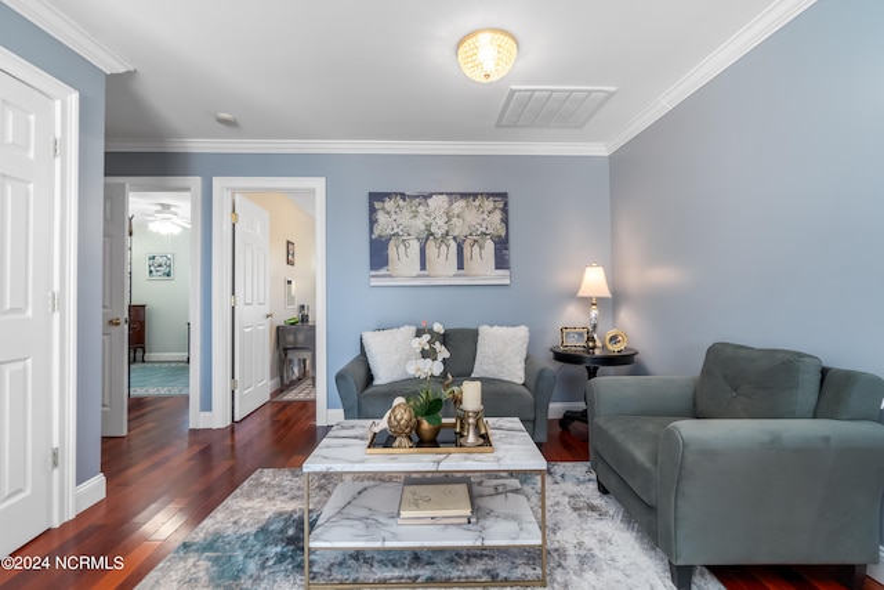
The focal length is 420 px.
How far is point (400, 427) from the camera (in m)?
1.777
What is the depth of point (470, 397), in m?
1.783
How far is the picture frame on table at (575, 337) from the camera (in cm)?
351.2
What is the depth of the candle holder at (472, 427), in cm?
177.7
